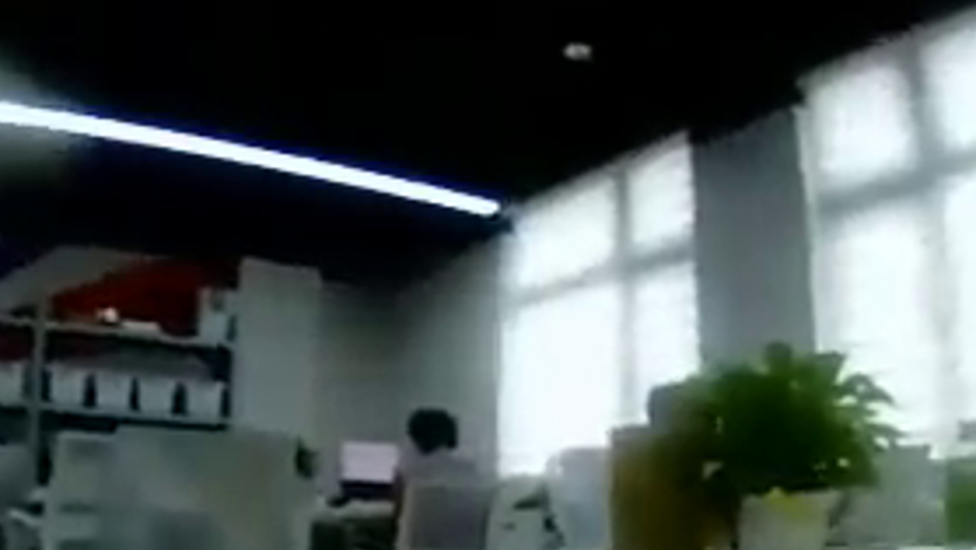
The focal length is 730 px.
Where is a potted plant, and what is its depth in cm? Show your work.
Position in the image: (774, 432)
Edges: (729, 364), (834, 509)
Apparent size = sqrt((834 - 729)**2 + (509 - 364)**2) = 179 px
Real size ~ 28.7 cm
Distance from the camera = focal length * real size / apparent size = 730 * 28.7 / 179 = 117.0 cm
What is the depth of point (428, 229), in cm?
553.9
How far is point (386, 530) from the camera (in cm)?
296.6
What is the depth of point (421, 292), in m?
5.86
